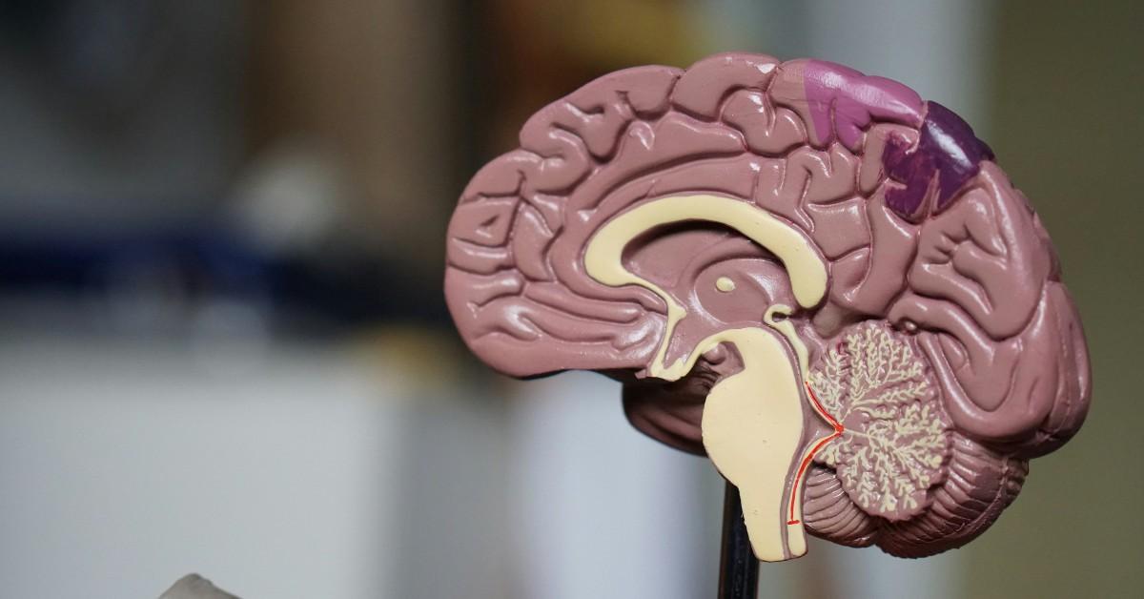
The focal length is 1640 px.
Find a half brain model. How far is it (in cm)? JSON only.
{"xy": [784, 292], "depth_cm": 38.2}
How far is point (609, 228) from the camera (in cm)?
39.1
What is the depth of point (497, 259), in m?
0.401
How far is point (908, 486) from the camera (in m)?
0.367
